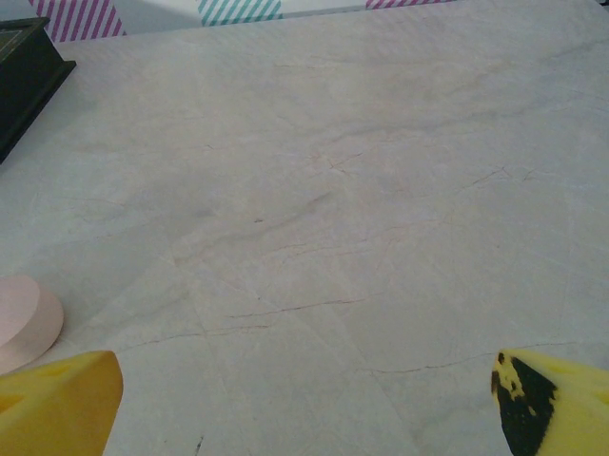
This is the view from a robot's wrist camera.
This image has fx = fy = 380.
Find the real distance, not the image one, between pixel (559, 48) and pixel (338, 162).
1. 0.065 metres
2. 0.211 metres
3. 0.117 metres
2. 0.211 metres
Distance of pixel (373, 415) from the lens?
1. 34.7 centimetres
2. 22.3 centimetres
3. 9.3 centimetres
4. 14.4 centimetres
4. 14.4 centimetres
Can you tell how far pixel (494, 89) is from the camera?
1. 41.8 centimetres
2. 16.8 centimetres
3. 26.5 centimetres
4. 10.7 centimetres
3. 26.5 centimetres
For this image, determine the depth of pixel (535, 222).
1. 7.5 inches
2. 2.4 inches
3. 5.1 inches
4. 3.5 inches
1. 7.5 inches
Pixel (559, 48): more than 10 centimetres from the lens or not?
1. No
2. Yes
2. Yes
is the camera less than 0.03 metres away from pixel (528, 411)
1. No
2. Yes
1. No
